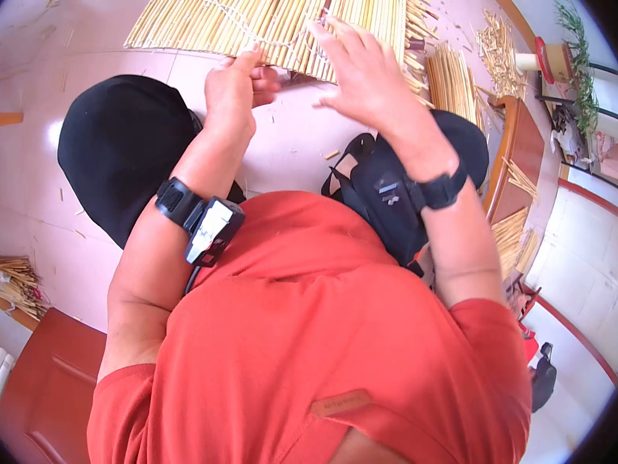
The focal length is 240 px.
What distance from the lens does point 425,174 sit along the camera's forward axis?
0.221m

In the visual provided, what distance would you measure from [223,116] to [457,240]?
0.285 meters

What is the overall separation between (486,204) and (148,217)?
1085mm

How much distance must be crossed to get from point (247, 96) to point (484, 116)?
43.99 inches

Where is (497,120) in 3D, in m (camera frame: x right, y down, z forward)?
(0.966, -0.536, 0.808)

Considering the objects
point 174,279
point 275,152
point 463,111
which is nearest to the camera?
point 174,279

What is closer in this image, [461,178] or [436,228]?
[461,178]

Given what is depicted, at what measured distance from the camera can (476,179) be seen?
277mm

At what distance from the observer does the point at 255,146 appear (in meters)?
0.594

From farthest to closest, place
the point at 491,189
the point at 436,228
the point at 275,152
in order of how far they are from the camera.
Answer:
the point at 491,189, the point at 275,152, the point at 436,228

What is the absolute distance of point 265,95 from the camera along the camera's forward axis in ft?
0.850

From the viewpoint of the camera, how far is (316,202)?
33.0cm

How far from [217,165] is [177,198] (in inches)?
1.99

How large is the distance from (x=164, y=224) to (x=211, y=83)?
0.155 metres

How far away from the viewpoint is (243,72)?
19.8 cm

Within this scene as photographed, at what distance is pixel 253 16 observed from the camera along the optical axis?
20.1 centimetres

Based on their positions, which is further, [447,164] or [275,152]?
[275,152]

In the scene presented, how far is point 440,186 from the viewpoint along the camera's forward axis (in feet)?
0.712

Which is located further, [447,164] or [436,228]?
[436,228]

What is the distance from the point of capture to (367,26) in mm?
237

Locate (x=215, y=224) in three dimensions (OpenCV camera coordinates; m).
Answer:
(-0.084, -0.007, 0.201)

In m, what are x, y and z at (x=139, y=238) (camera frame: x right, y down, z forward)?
(-0.168, 0.008, 0.193)

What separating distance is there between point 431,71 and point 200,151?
2.684 ft
